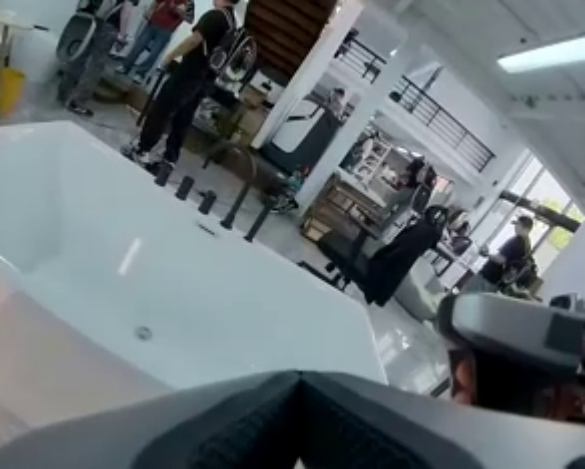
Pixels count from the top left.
Estimate the real-world distance between pixel (273,59) and pixel (133,51). I need it in cm. Answer: Roughly 213 centimeters
Check whether pixel (133,51) lies at a greater depth than pixel (49,69). (yes/no) Answer: Yes
Compare the depth of pixel (501,63) and pixel (273,59). Which is farther? Answer: Pixel (273,59)
Can you tell me which is farther away, pixel (531,141) or pixel (23,131)? Answer: Pixel (531,141)
